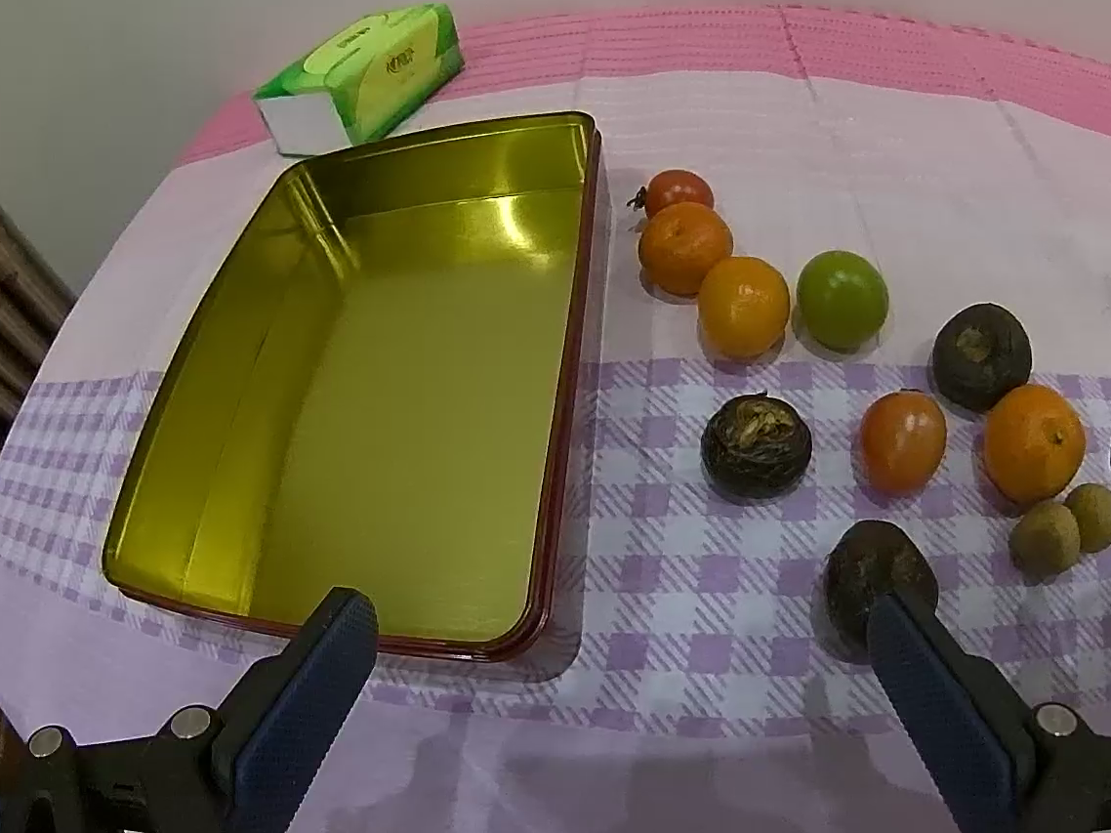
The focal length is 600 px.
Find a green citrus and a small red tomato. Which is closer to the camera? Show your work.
Green citrus: pixel (842, 300), depth ≈ 20.6 cm
Small red tomato: pixel (678, 188), depth ≈ 25.1 cm
Depths: 20.6 < 25.1
Closer: green citrus
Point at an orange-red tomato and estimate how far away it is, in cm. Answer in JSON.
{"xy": [903, 440], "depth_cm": 17.4}
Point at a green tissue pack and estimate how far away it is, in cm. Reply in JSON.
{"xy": [361, 78], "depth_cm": 32.0}
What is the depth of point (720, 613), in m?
0.178
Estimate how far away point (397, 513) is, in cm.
20.8
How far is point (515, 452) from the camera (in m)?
0.216
